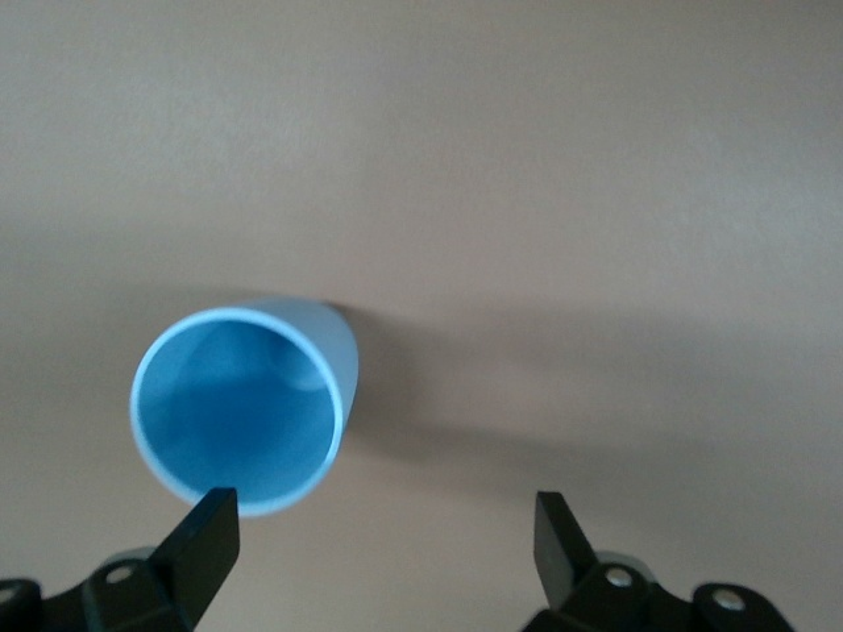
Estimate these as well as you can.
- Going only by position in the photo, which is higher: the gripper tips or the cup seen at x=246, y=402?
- the cup seen at x=246, y=402
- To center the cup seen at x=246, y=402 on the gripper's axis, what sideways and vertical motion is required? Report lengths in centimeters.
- left by 8.0 cm; up by 0.5 cm
